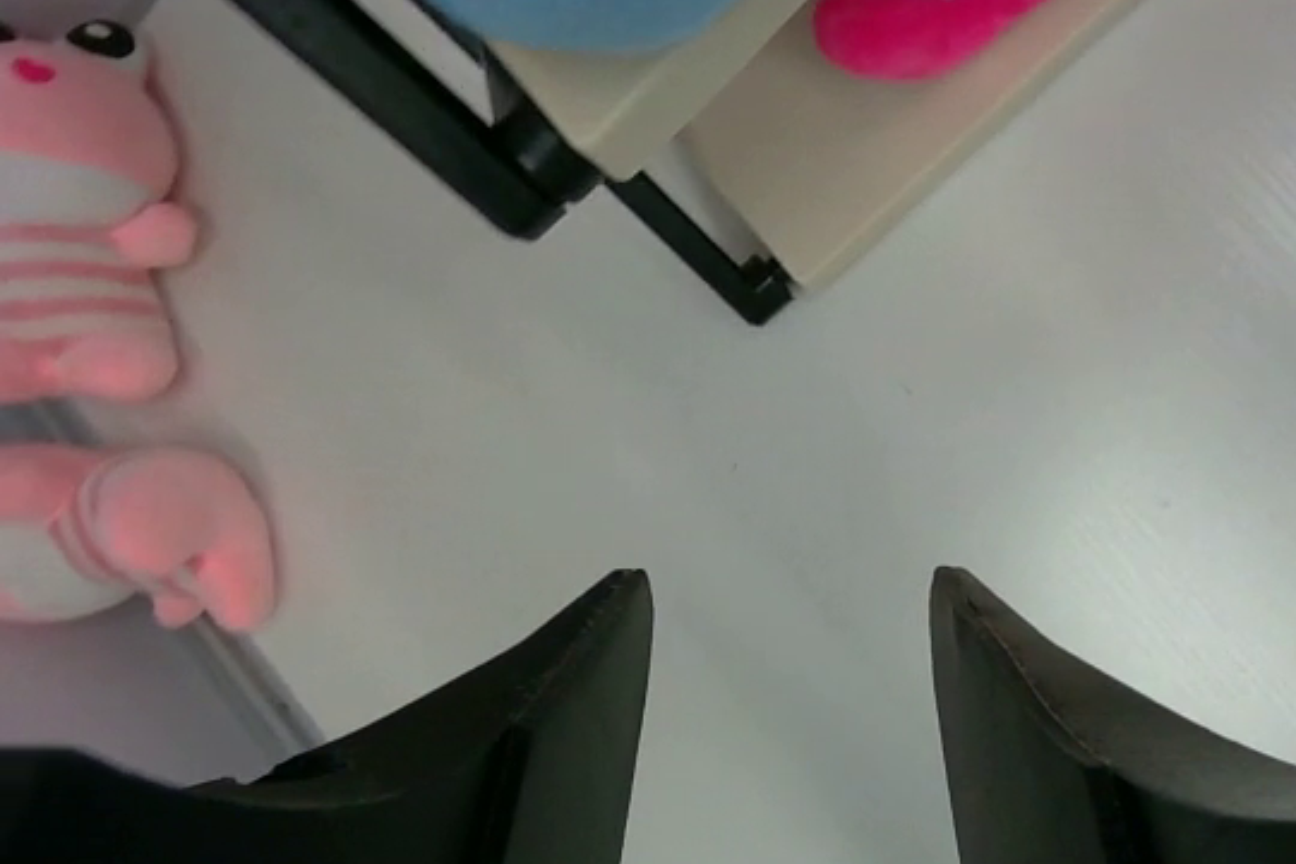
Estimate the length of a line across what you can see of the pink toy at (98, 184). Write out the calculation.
True size ≈ 19.1 cm
Edge pixels: (98, 22), (98, 394)
Size in the image = 394 - 22 = 372 px
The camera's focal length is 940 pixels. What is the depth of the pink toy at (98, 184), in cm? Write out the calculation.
Distance from the camera = focal length · true size / size in the image = 940 · 19.1 / 372 = 48.3 cm
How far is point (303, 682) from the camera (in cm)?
49.7
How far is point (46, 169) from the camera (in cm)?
44.1
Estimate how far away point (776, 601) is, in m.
0.431
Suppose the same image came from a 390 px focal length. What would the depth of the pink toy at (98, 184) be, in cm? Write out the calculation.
Distance from the camera = focal length · true size / size in the image = 390 · 19.1 / 372 = 20.0 cm
